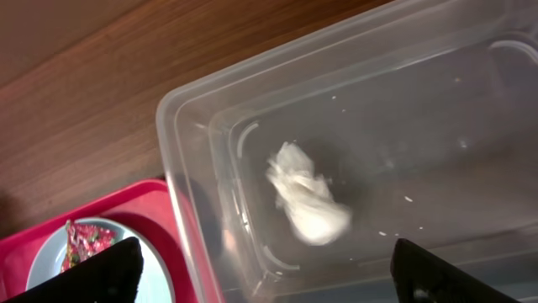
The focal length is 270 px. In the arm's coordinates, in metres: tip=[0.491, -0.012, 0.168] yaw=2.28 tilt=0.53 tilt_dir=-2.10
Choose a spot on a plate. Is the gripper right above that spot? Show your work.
Plate: pixel (155, 289)
Where the gripper would land: (298, 203)
Offset right in the picture ≈ -0.149 m
Offset up in the picture ≈ -0.096 m
Picture right, in the arm's axes = (cos(yaw), sin(yaw)) = (cos(2.28), sin(2.28)) = (-0.651, 0.759)
Picture up, in the arm's axes = (-sin(yaw), cos(yaw)) = (-0.759, -0.651)
Move = offset right × picture right + offset up × picture up = -0.149 × (-0.651, 0.759) + (-0.096) × (-0.759, -0.651) = (0.170, -0.051) m
Goal = tip + move = (0.491, -0.012) + (0.170, -0.051) = (0.661, -0.063) m
Length of the move = √(0.170² + (-0.051)²) = 0.177 m
Lined up (within 0.02 m)? 0.177 ≥ 0.02, so no
